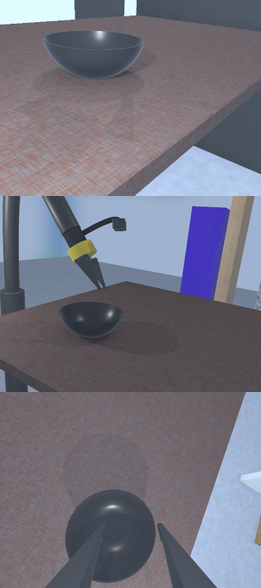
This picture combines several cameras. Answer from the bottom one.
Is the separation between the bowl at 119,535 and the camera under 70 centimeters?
Yes.
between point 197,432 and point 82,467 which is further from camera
Point 197,432 is further away.
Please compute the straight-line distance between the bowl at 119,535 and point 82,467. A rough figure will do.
roughly 20 centimeters
